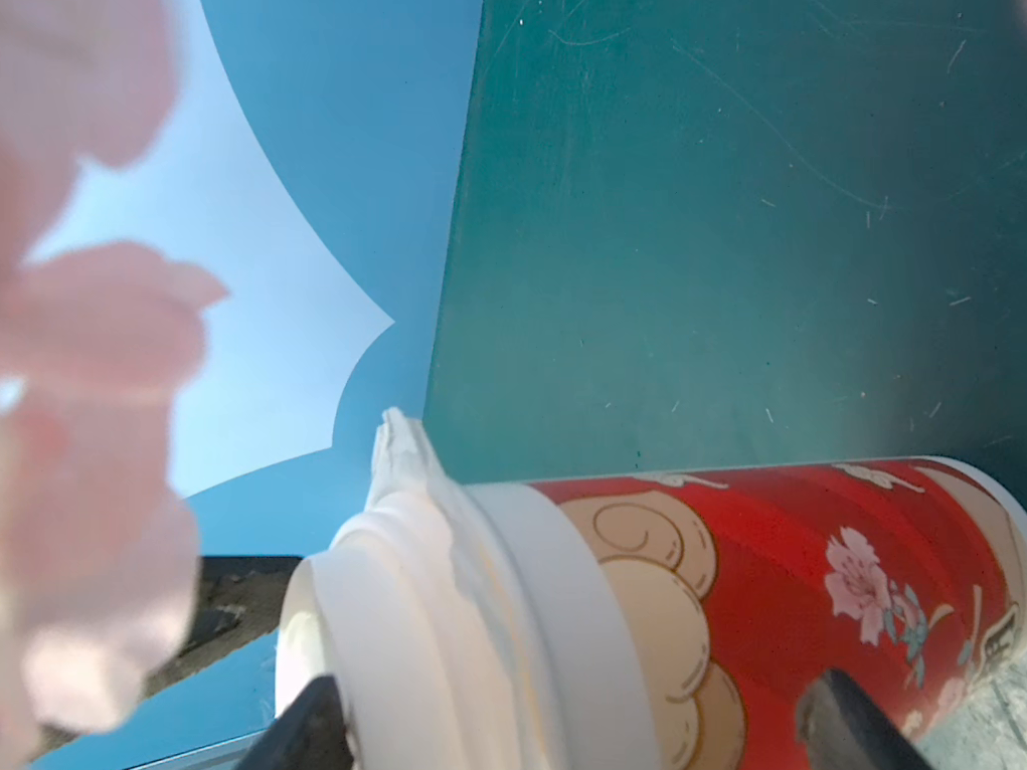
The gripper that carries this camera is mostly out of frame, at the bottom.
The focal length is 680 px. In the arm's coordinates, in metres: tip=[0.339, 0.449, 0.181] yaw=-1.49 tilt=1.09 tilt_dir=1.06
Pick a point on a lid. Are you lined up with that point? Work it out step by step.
Lid: pixel (390, 639)
Going straight down, the gripper lands at: (560, 740)
Offset right in the image ≈ -0.010 m
Offset up in the image ≈ 0.014 m
Image right, in the arm's axes = (cos(yaw), sin(yaw)) = (cos(-1.49), sin(-1.49)) = (0.081, -0.997)
Image up, in the arm's axes = (-sin(yaw), cos(yaw)) = (0.997, 0.081)
Move = offset right × image right + offset up × image up = -0.010 × (0.081, -0.997) + 0.014 × (0.997, 0.081) = (0.013, 0.011) m
Goal = tip + move = (0.339, 0.449) + (0.013, 0.011) = (0.352, 0.460) m
Distance to move = √(0.013² + 0.011²) = 0.017 m
Lined up (within 0.02 m)? 0.017 < 0.02, so yes
